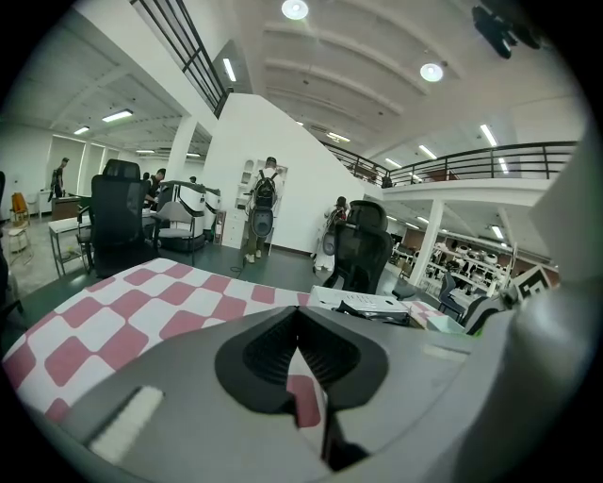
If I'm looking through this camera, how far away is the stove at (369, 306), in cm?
about 28.3 cm
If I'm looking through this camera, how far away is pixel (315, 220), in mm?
about 3337 mm
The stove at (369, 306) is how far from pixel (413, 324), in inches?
about 4.3 in
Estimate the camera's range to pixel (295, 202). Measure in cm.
about 315.3 cm
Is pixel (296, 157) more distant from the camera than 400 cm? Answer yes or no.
no
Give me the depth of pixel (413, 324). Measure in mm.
about 231 mm
